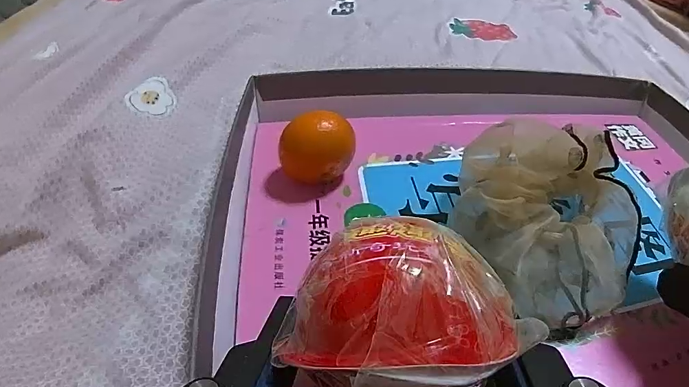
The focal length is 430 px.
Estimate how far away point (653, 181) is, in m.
0.24
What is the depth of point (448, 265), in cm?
8.8
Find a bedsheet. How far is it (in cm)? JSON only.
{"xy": [36, 189], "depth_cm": 17.3}
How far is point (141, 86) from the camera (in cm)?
25.3
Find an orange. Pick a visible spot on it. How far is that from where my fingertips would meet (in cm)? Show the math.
Where the fingertips would meet: at (397, 307), depth ≈ 13.1 cm
Orange: at (319, 139), depth ≈ 19.3 cm
Ahead = object depth - fingertip depth = 19.3 - 13.1 = 6.2 cm
Right of the fingertips ≈ -3.6 cm
Down from the fingertips ≈ -6.1 cm
Straight-line distance = √(ahead² + right² + down²) = √(6.2² + (-3.6)² + (-6.1)²) = 9.4 cm
